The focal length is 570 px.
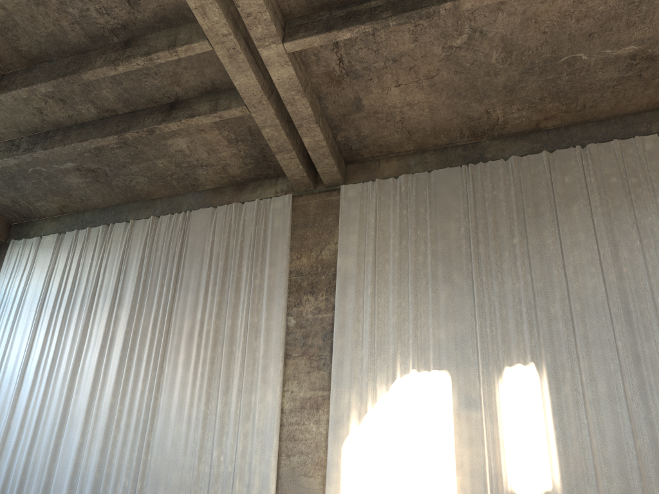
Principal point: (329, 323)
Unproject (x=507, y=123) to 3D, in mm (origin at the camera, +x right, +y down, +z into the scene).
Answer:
(3471, -3896, 11031)

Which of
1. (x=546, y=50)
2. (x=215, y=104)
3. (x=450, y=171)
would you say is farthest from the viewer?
(x=450, y=171)

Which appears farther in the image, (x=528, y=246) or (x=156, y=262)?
(x=156, y=262)

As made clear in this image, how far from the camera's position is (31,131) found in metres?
11.7

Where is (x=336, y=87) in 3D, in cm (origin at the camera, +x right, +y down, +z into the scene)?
(14, -433, 1038)

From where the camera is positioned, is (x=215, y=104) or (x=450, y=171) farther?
(x=450, y=171)

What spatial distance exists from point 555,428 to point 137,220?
33.0 ft

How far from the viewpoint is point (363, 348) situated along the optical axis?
33.5 ft

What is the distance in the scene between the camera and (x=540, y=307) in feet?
31.1

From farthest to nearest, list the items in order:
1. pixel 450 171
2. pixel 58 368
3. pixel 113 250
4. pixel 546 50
1. pixel 113 250
2. pixel 58 368
3. pixel 450 171
4. pixel 546 50

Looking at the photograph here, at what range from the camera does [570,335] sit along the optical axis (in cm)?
921

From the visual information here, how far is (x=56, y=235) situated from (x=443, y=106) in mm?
9660

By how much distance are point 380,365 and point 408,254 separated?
2.29 m

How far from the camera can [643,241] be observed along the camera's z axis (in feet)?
30.8

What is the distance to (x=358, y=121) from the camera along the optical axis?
1112cm

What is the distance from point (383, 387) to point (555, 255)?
148 inches

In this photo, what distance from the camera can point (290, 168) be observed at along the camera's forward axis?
11662 millimetres

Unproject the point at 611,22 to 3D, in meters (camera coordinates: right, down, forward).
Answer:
(4.47, -4.79, 8.98)

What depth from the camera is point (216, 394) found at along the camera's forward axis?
1075cm

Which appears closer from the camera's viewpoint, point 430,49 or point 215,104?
point 430,49

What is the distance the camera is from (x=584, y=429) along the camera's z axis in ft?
28.1

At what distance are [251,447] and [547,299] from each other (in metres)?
5.74

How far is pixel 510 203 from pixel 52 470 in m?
10.2
